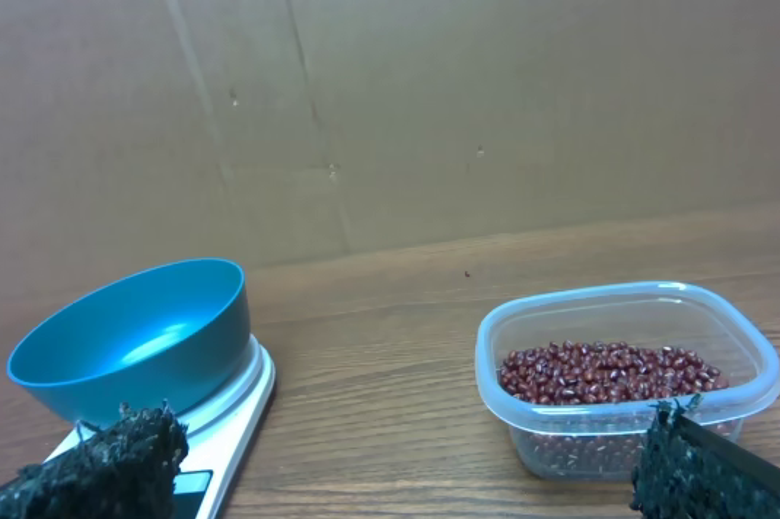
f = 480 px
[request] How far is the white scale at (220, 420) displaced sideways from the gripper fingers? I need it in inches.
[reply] 5.8 inches left
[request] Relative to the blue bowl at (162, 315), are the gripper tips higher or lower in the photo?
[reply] lower
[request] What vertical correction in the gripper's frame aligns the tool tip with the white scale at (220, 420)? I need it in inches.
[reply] 7.2 inches down
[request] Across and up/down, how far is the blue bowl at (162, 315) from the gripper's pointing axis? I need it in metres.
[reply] 0.237 metres left, 0.154 metres down
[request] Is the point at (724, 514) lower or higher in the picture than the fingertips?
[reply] lower
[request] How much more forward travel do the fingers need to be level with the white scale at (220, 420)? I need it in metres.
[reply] 0.196 metres
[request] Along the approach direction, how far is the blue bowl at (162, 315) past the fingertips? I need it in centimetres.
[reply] 29.8 centimetres
